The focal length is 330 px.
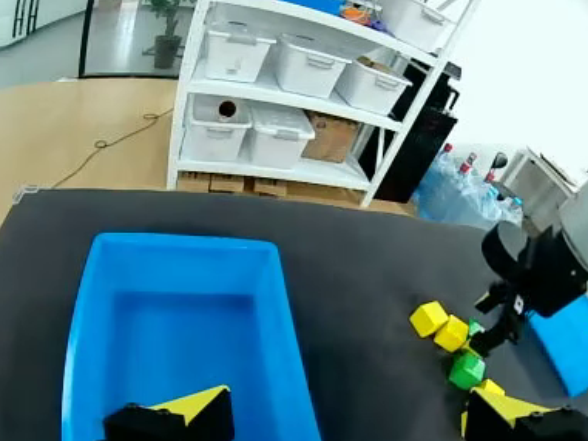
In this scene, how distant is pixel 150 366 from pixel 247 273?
12.7cm

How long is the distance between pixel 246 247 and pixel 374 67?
147.7 cm

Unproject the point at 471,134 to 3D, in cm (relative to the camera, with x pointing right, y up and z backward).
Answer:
(137.9, 74.4, -227.9)

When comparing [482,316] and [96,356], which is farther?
[482,316]

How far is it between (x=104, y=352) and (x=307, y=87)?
138.4 centimetres

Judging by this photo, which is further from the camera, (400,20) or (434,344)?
(400,20)

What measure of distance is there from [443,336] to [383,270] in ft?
0.41

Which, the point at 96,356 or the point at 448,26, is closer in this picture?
the point at 96,356

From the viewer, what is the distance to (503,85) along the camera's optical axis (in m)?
2.01

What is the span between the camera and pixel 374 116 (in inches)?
59.43

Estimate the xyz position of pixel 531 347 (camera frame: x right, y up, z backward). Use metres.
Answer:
(0.376, -0.193, -0.387)

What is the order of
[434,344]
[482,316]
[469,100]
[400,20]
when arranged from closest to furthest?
1. [434,344]
2. [482,316]
3. [400,20]
4. [469,100]

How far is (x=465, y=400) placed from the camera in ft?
0.95

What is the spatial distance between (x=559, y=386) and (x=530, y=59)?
262.5 cm

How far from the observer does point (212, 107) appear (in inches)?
54.68

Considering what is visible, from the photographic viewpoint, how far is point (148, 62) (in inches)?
94.68

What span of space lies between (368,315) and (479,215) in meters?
1.51

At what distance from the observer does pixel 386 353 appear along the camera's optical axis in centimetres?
32.0

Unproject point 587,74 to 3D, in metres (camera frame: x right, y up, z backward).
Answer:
(2.581, 1.562, -1.882)

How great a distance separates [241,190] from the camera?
1.61 m

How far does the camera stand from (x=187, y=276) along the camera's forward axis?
29.6 centimetres

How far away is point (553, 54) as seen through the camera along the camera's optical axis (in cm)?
180.9

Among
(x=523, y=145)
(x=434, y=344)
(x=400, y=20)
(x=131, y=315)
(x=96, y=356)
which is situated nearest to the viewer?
(x=96, y=356)
